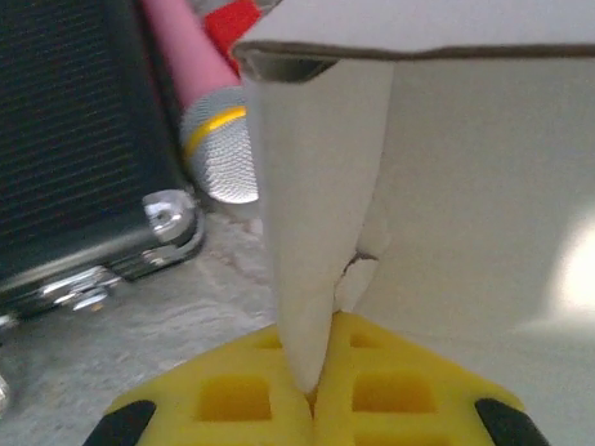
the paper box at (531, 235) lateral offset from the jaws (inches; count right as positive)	+2.6
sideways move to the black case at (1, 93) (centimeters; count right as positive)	-13.2
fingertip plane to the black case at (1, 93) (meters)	0.135
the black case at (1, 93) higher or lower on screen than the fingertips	higher
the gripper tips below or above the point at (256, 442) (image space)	above
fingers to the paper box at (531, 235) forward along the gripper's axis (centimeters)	5.6
